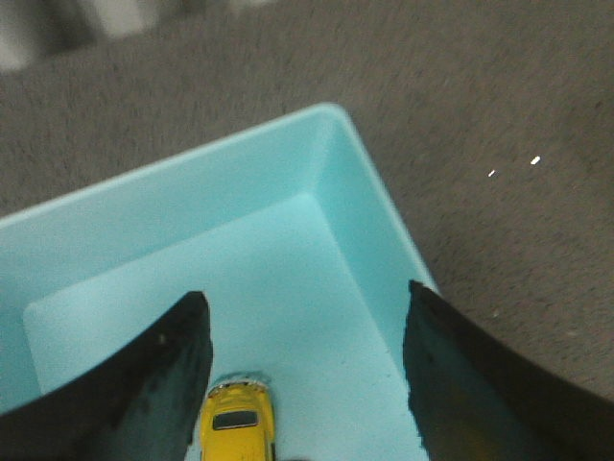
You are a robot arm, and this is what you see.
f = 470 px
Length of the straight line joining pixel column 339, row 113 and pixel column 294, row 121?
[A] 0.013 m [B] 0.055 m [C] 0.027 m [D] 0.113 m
C
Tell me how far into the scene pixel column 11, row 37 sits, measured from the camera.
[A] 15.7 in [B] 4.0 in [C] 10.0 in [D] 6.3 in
A
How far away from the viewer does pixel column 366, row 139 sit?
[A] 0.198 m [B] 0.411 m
B
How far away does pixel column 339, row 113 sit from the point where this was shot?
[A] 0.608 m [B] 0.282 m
B
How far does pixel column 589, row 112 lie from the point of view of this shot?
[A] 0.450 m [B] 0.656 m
A
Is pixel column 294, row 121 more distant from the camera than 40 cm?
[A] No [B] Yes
A
